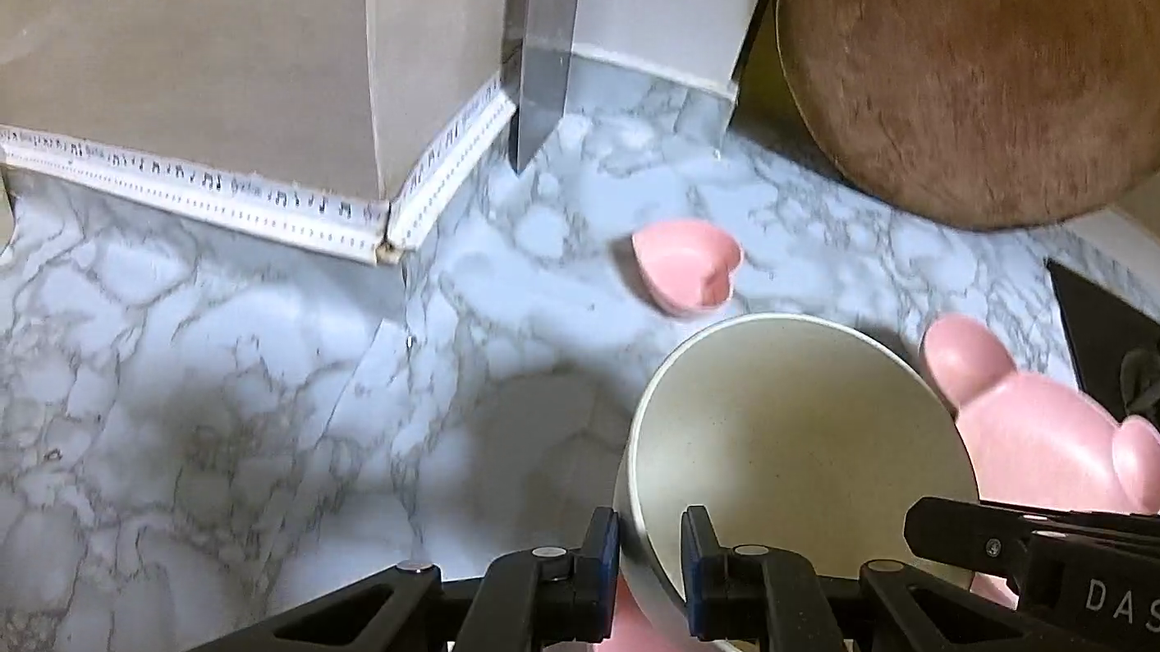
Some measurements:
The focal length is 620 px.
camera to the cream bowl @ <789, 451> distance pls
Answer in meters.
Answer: ~0.203 meters
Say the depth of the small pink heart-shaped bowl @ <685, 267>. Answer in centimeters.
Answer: ~39.0 centimeters
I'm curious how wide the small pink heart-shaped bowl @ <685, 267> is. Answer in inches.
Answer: ~2.6 inches
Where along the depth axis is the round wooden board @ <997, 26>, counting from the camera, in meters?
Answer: ~0.333 meters
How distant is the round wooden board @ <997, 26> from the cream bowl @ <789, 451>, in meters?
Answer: ~0.362 meters
